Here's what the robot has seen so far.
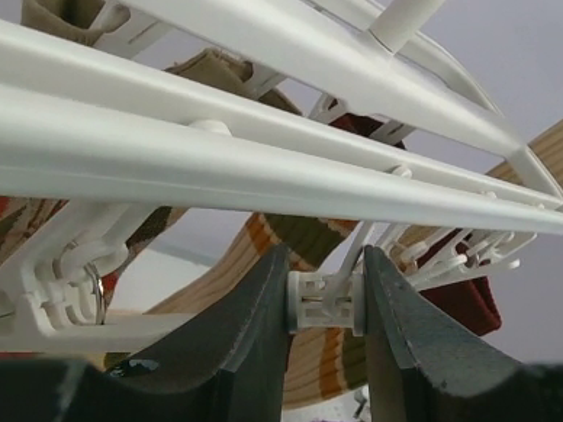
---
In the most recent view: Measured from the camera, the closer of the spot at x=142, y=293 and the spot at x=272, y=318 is the spot at x=272, y=318.
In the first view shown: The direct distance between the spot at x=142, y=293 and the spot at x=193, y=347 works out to 0.623 m.
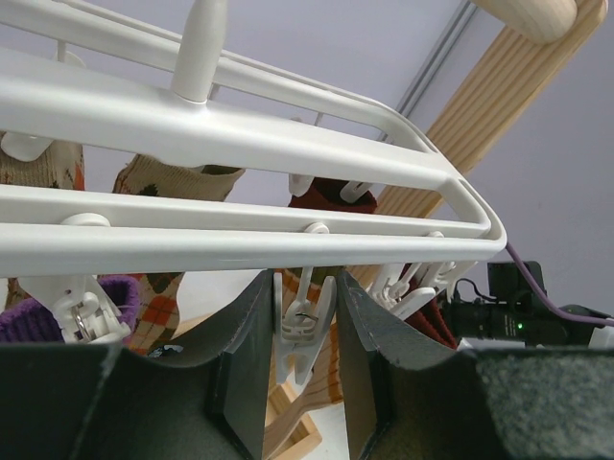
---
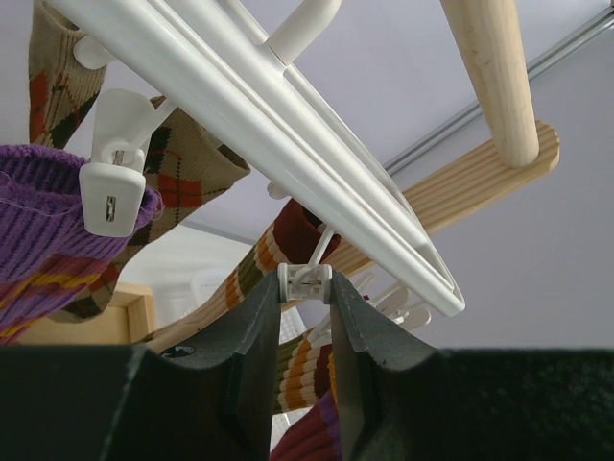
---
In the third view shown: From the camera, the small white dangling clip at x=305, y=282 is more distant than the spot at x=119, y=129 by 0.039 m.
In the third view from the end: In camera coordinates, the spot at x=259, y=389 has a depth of 0.094 m.
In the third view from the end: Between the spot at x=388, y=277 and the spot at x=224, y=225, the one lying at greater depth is the spot at x=224, y=225.
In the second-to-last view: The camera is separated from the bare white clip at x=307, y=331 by 0.148 m.
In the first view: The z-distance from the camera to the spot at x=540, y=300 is 0.949 m.
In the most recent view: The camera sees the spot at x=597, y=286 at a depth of 0.685 m.
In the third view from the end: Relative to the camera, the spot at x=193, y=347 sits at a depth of 0.087 m.
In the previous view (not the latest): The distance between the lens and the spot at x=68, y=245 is 0.087 m.
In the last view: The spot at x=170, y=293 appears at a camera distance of 0.685 m.
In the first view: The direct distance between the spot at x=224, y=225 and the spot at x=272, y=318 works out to 0.692 m.
